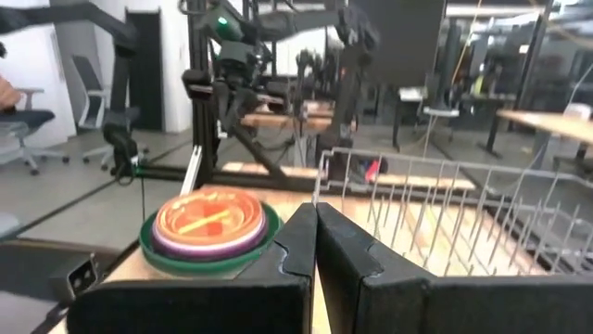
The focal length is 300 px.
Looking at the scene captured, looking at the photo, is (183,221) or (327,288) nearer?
(327,288)

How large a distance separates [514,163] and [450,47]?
168.5 cm

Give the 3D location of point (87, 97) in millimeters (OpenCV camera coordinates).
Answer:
(-2239, -719, 3225)

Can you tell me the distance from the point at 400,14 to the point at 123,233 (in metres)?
3.941

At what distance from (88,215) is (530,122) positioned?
4.093 metres

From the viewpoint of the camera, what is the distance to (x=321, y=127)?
6.686 feet

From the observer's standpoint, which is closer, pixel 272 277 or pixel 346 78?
pixel 272 277

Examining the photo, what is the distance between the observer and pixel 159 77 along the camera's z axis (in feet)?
13.075

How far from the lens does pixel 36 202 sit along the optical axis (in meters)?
2.445

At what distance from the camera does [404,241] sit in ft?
1.955

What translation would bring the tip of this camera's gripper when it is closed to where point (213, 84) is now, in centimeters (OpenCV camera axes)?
(-14.9, -15.3, 40.1)

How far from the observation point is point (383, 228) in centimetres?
64.1

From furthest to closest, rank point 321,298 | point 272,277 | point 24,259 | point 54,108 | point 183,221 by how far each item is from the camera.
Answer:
point 54,108
point 24,259
point 183,221
point 321,298
point 272,277

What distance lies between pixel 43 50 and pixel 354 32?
4136 millimetres

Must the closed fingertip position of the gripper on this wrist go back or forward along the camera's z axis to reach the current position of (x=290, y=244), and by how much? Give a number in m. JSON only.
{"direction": "back", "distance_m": 0.037}

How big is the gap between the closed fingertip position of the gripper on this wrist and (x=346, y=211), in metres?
0.620

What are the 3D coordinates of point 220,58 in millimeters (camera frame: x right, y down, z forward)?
(-123, -173, 492)

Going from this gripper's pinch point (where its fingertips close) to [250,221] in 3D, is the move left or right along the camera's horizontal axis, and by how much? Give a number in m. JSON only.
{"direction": "left", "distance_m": 0.087}

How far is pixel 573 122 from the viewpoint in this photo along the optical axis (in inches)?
119.00

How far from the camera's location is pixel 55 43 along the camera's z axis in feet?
11.518

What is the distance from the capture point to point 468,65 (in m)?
3.973

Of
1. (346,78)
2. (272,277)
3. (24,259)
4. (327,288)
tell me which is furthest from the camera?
(24,259)

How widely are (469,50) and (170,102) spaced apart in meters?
4.069

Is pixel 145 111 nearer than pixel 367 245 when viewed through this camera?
No

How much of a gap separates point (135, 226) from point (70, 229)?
0.428m

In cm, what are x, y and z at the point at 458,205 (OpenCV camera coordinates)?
(41.4, 10.3, 76.2)

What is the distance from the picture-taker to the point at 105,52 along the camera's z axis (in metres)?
3.747
